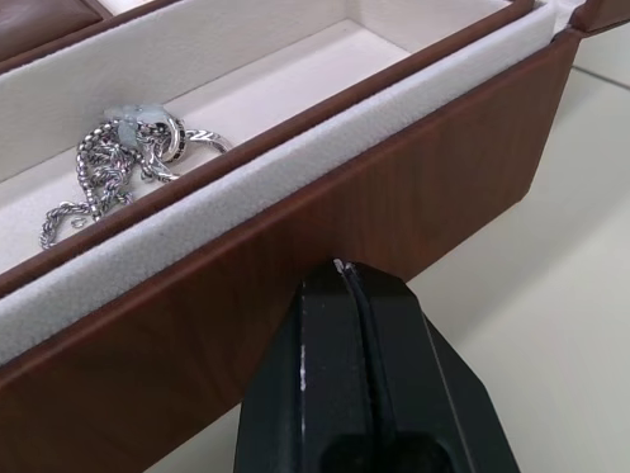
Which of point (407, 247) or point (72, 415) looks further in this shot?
point (407, 247)

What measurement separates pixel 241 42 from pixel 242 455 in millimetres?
130

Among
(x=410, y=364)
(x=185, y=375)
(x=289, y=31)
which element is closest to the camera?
(x=410, y=364)

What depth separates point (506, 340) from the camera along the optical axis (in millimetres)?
129

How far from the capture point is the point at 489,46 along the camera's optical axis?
100mm

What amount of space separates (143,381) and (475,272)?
0.09 m

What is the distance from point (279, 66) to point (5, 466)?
12.9 cm

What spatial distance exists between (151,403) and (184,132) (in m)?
0.07

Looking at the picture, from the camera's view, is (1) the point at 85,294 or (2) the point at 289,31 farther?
(2) the point at 289,31

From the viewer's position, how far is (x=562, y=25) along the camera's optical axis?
0.375 feet

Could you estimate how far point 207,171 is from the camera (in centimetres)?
8.0

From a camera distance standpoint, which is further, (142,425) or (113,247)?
(142,425)

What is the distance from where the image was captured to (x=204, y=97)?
154mm

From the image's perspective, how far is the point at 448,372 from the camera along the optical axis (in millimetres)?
67

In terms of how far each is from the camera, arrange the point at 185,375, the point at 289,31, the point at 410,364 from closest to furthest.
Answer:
the point at 410,364 < the point at 185,375 < the point at 289,31

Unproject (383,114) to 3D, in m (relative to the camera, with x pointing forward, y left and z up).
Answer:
(0.091, -0.012, 0.022)

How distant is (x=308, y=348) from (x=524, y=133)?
0.291 ft

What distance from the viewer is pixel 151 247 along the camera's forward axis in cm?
7.7

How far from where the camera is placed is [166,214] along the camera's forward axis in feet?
0.25

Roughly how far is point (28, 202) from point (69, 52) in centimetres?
4.2

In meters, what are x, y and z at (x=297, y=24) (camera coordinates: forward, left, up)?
(0.162, 0.006, 0.070)

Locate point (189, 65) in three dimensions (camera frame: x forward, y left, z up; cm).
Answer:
(15.0, 3.8, 5.2)

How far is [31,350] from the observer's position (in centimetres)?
7.3
